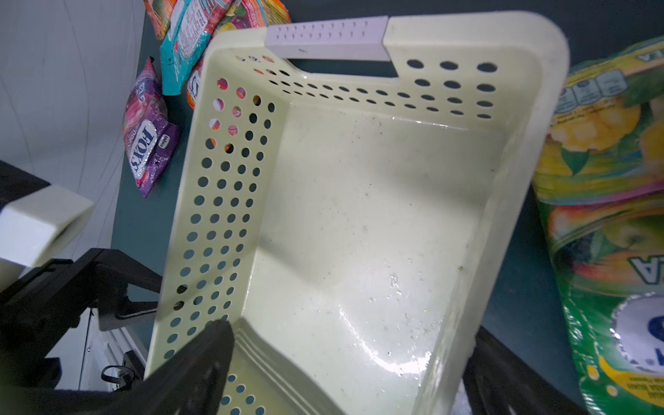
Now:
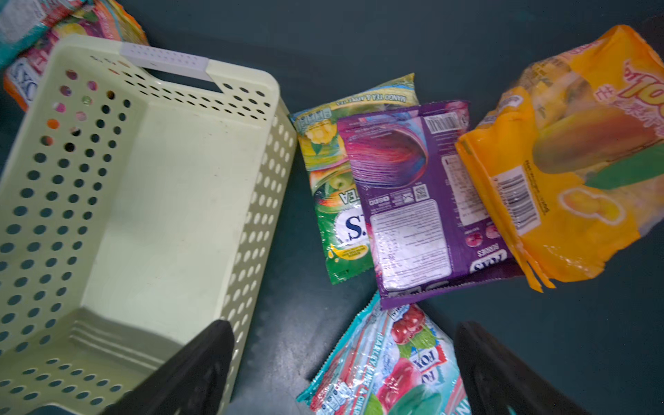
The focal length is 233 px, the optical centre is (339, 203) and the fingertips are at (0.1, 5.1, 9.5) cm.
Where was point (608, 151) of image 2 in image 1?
out of view
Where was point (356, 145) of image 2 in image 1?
out of view
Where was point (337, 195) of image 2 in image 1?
[623, 260]
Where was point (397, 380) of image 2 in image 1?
out of view
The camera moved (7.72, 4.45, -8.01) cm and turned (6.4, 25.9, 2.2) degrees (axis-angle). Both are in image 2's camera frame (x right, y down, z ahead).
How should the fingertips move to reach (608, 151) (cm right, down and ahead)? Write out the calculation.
Same point in image 1: out of view, so can't triangulate
Estimated depth: about 18.1 cm
Right of the camera: about 20.9 cm
Down from the camera: about -3.8 cm
Offset = (right, down, depth) - fingertips = (20.9, -3.8, 18.1) - (0.1, 5.1, 9.5) = (20.8, -8.9, 8.6) cm
Between the fingers? no
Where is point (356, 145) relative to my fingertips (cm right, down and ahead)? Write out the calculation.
Same point in image 1: out of view, so can't triangulate
Estimated depth: about 21.6 cm
Right of the camera: about 1.5 cm
Down from the camera: about -5.0 cm
Offset = (right, down, depth) - fingertips = (1.5, -5.0, 21.6) - (0.1, 5.1, 9.5) = (1.4, -10.1, 12.1) cm
Between the fingers? no
